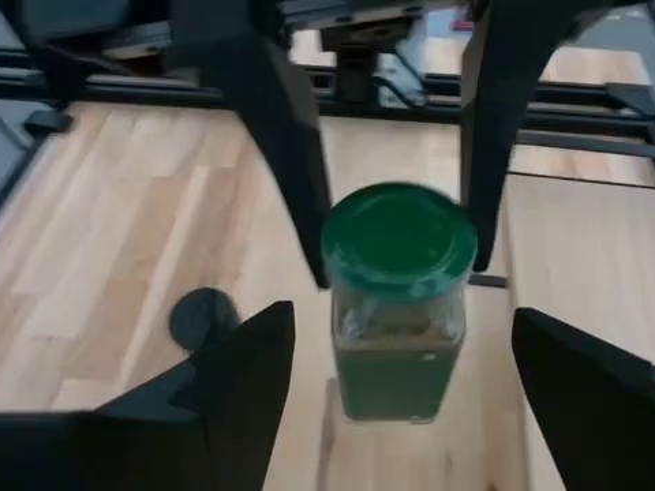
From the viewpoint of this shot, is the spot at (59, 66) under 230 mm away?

no

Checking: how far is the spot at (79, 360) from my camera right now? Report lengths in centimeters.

Its depth is about 40.4 cm.

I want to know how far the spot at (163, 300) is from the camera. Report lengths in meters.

It's 0.432 m away.

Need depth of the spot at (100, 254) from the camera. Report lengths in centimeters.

Looks like 46.4 cm.

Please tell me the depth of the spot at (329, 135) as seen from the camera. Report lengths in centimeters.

It's roughly 54.6 cm from the lens.

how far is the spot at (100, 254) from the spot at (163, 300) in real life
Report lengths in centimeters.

My estimate is 9.1 cm.

